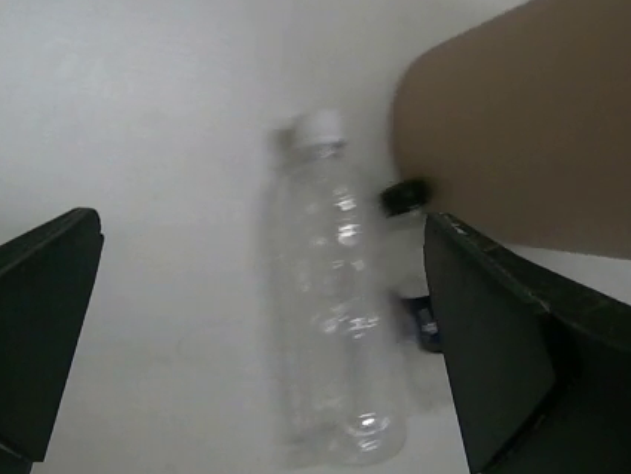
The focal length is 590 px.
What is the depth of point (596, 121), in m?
0.27
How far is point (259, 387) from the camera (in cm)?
36.9
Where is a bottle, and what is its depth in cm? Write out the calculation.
Pixel: (348, 409)
Endpoints: (326, 110), (353, 464)
Apparent span = sqrt((353 - 326)**2 + (464 - 110)**2) = 355 px
Physical span ~ 24.2 cm
Depth = focal length * physical span / apparent span = 590 * 24.2 / 355 = 40.2 cm
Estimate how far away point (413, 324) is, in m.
0.39
